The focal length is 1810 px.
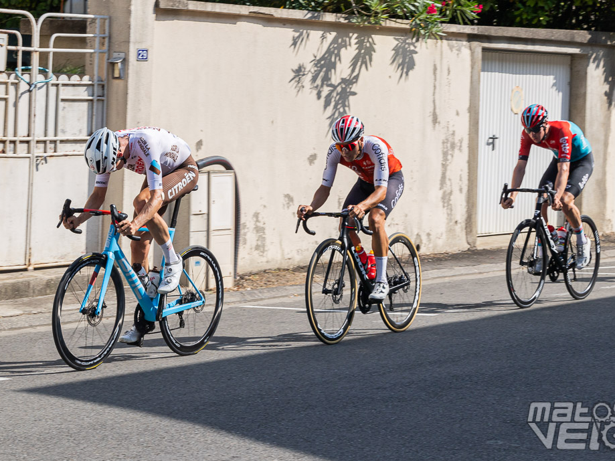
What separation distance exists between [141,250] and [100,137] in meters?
1.37

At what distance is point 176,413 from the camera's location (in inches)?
435

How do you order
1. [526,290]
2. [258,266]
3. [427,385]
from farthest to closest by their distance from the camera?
1. [258,266]
2. [526,290]
3. [427,385]

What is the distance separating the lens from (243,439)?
10.0 metres

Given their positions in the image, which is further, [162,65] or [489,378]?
[162,65]

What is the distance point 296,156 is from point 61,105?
4.18m

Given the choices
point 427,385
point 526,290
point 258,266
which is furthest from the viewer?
point 258,266

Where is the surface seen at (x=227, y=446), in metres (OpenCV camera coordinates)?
(-0.43, 1.17, 9.81)

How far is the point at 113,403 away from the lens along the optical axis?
11.4 metres

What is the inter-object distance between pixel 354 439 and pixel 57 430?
1.70 m

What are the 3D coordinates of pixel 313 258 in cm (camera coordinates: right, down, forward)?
(5, 22, 1409)

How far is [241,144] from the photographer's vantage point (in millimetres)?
22032

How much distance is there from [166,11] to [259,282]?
3.40 meters

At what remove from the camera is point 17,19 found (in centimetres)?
2975

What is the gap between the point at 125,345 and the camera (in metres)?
14.8

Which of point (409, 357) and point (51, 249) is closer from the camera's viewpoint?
point (409, 357)

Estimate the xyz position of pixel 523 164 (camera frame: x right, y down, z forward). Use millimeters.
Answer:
(2191, -665, 18373)

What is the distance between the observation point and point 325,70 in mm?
23578

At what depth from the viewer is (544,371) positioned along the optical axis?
13092 mm

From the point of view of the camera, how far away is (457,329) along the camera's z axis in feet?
52.9

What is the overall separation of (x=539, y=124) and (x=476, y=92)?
8.71 metres

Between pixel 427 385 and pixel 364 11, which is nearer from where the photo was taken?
pixel 427 385

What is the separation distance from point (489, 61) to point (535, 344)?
12851 millimetres
